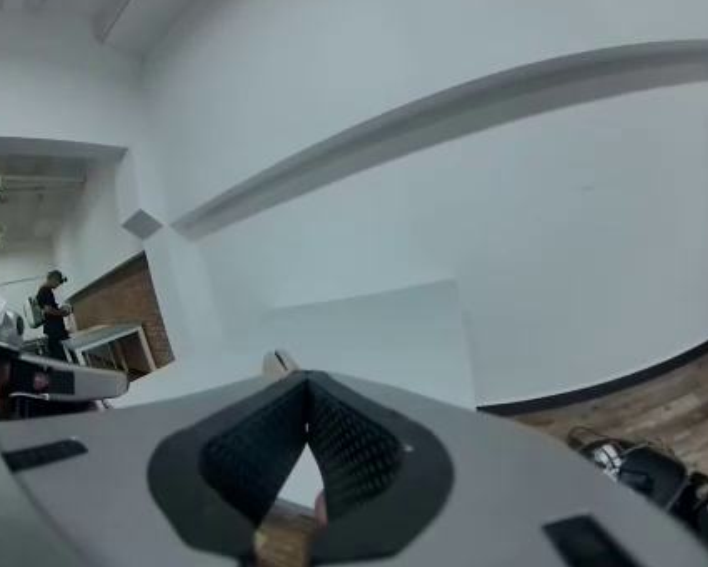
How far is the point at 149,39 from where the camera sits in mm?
1050

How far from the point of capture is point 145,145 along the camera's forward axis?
50.19 inches

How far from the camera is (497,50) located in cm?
68.9

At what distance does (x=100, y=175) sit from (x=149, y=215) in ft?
5.49

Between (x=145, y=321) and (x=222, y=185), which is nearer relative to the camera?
(x=222, y=185)

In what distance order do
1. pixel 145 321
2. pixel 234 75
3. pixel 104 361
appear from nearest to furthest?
1. pixel 234 75
2. pixel 145 321
3. pixel 104 361

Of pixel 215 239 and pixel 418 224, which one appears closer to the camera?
pixel 418 224

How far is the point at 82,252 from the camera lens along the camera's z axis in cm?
236.5

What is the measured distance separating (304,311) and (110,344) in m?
3.62

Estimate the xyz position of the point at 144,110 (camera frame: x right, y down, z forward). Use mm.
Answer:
(-1635, -1360, 1288)

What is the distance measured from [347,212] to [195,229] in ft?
3.78

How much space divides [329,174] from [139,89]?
189.2cm

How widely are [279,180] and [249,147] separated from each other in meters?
0.24

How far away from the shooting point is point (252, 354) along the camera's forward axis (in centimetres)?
82.8

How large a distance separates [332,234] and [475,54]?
100.8 cm

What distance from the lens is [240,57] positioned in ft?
3.20

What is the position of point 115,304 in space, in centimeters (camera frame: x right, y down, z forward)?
(-302.1, 37.1, 239.7)

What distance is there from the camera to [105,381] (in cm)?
14.4

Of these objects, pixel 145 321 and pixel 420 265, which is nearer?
pixel 420 265

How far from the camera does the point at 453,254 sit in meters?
1.10

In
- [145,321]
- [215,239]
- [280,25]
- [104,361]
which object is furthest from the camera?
[104,361]

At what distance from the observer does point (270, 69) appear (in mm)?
954

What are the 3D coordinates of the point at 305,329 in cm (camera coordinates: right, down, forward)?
(-18.5, 18.2, 97.4)
